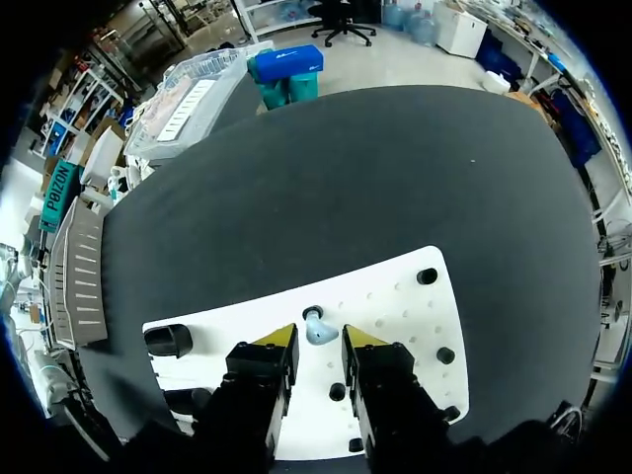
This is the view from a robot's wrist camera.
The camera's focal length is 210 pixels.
Q1. How much distance separates the camera from pixel [486, 246] in millimeters?
A1. 135 mm

Q2. Estimate the distance that separates pixel [182, 395] and pixel [320, 93]. Use millimeters.
A2. 1566 mm

Q3. Would you say pixel [258, 102] sits under 910 mm away from the camera? True or false?
A3. true

Q4. Quick one: depth of pixel [204, 104] in millimeters?
A4. 365 mm

Q5. Estimate the camera's range to pixel [410, 91]. Use millimeters.
A5. 174 mm

Q6. the depth at pixel [320, 93] in millimeters?
A6. 1136 mm

